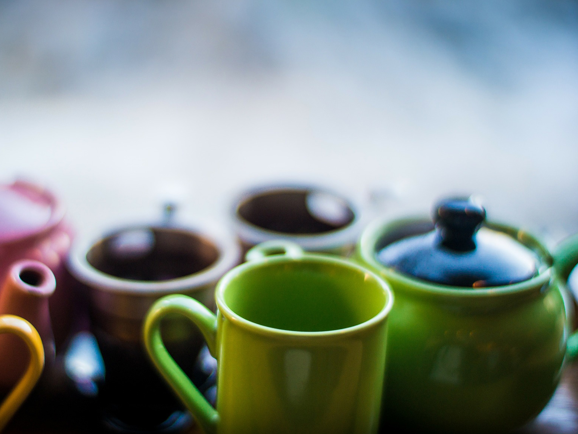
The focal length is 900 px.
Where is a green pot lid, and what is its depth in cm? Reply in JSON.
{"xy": [462, 250], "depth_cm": 44.1}
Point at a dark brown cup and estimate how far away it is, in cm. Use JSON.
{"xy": [127, 305], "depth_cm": 45.2}
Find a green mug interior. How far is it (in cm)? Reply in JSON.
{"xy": [305, 294], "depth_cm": 43.9}
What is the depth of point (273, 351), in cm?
38.0
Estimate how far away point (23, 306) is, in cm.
43.0
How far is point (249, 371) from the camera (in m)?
0.389
